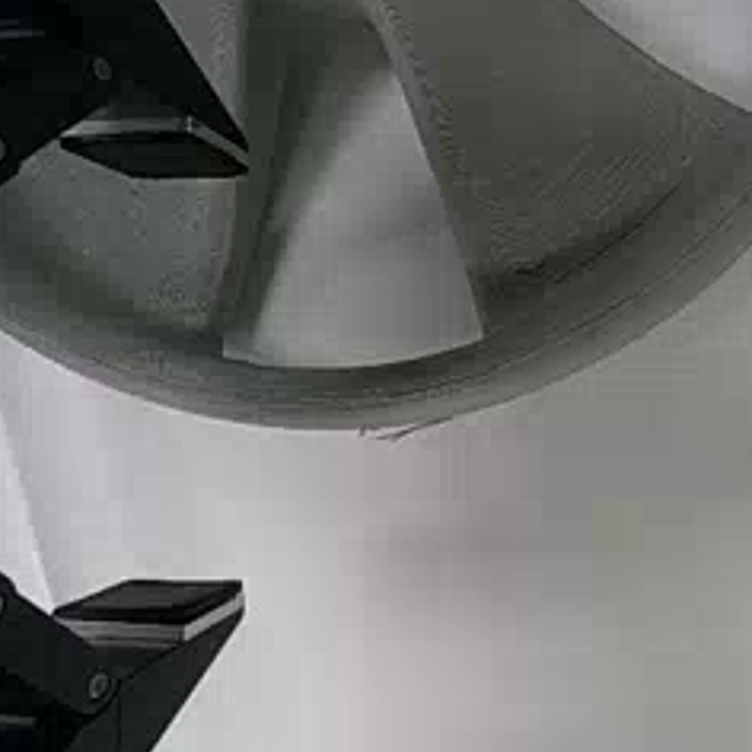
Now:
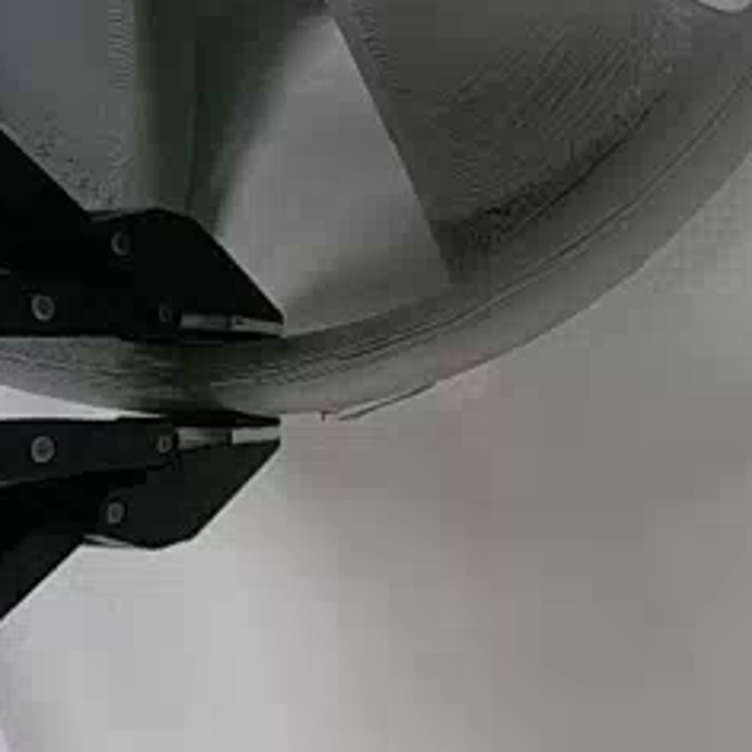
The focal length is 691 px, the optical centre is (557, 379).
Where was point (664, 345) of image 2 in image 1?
[668, 394]
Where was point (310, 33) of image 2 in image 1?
[374, 86]
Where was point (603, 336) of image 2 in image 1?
[616, 381]
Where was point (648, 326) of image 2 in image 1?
[655, 376]
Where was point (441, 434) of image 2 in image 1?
[467, 455]
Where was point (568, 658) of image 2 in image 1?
[563, 656]
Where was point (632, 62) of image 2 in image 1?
[660, 152]
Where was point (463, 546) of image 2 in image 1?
[479, 553]
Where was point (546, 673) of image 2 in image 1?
[542, 668]
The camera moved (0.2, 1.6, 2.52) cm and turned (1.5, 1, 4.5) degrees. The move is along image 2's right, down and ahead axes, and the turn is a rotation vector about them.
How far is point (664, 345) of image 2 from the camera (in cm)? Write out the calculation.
In image 1: (668, 394)
Lens distortion: small
With the camera's turn undone = (668, 394) rotated by (-1.5, -1, -4.5) degrees = (657, 404)
Parallax in y = 404 - 345 = 59 px
Pixels from centre = 404 - 379 = 25 px
Depth = (focal length * move down - pixels from centre * move ahead) / parallax = (691 * 1.6 - 25 * 2.52) / 59 = (1105.6 - 63) / 59 = 1042.6 / 59 = 17.7 cm
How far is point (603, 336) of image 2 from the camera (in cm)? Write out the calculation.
In image 1: (616, 381)
Lens distortion: small
With the camera's turn undone = (616, 381) rotated by (-1.5, -1, -4.5) degrees = (605, 395)
Parallax in y = 395 - 336 = 59 px
Pixels from centre = 395 - 379 = 16 px
Depth = (focal length * move down - pixels from centre * move ahead) / parallax = (691 * 1.6 - 16 * 2.52) / 59 = (1105.6 - 40.32) / 59 = 1065.28 / 59 = 18.1 cm
